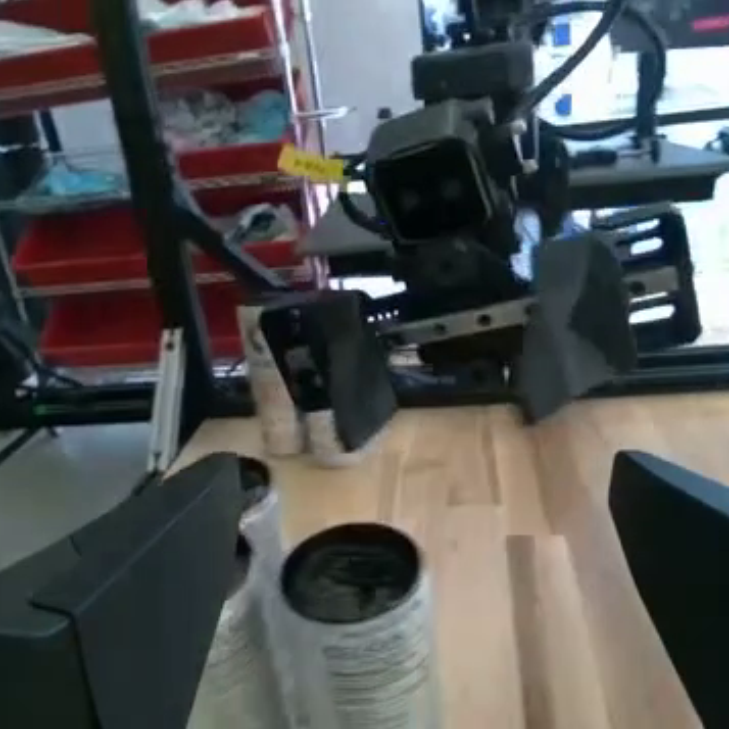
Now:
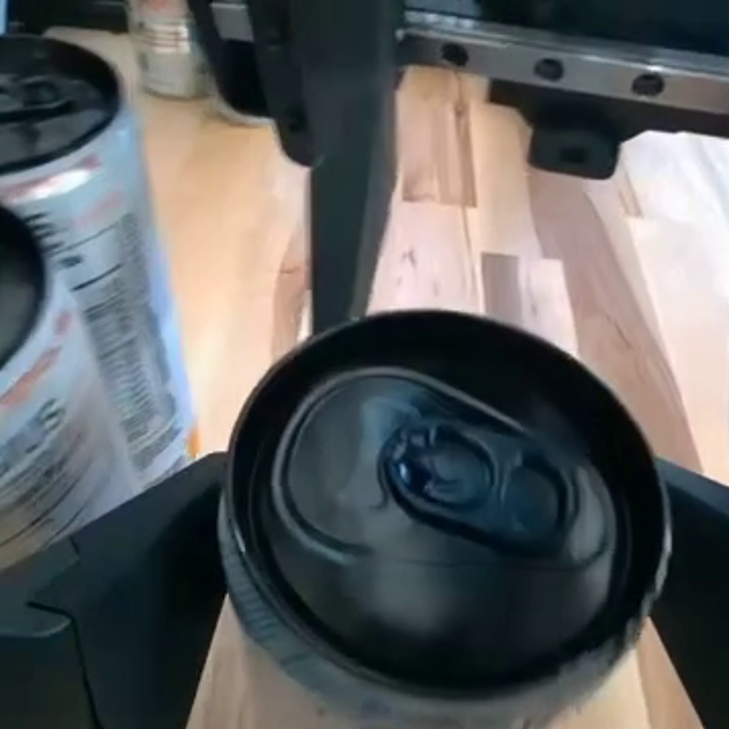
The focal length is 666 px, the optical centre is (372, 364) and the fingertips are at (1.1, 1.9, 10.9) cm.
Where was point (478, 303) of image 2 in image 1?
[504, 571]
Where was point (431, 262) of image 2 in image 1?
[470, 547]
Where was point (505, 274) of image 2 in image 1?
[524, 549]
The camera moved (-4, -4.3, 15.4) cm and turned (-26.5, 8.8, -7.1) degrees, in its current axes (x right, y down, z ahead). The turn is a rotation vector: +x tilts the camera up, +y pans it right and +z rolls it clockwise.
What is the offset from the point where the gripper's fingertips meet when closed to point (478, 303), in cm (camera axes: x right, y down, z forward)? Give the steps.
Match in image 1: (504, 571)
Lens distortion: small
Without the rotation = (504, 571) rotated by (26.5, -8.8, 7.1) degrees = (389, 263)
Shift in x = 389 - 478 = -89 px
Pixels from centre = 389 - 372 = 17 px
Depth = (focal length * move right - pixels from centre * move ahead) / shift = (666 * (-4) - 17 * 15.4) / (-89) = (-2664 - 261.8) / (-89) = -2925.8 / (-89) = 32.9 cm
Right of the camera = (x - centre x) * depth / focal length = (478 - 372) * 32.9 / 666 = 5.2 cm
Down from the camera = (y - centre y) * depth / focal length = (303 - 364) * 32.9 / 666 = -3.0 cm
Offset = (right, down, depth) - fingertips = (5.2, -3.0, 32.9) - (1.1, 1.9, 10.9) = (4.1, -4.9, 22.0) cm
Would closing now pinch that exact spot? no
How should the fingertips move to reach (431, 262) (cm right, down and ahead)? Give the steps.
Match in image 1: (470, 547)
Lens distortion: small
Without the rotation = (470, 547) rotated by (26.5, -8.8, 7.1) degrees = (361, 237)
Shift in x = 361 - 431 = -70 px
Pixels from centre = 361 - 372 = -11 px
Depth = (focal length * move right - pixels from centre * move ahead) / shift = (666 * (-4) - (-11) * 15.4) / (-70) = (-2664 - (-169.4)) / (-70) = -2494.6 / (-70) = 35.6 cm
Right of the camera = (x - centre x) * depth / focal length = (431 - 372) * 35.6 / 666 = 3.2 cm
Down from the camera = (y - centre y) * depth / focal length = (262 - 364) * 35.6 / 666 = -5.5 cm
Offset = (right, down, depth) - fingertips = (3.2, -5.5, 35.6) - (1.1, 1.9, 10.9) = (2.1, -7.4, 24.7) cm
Would closing now pinch that exact spot? no
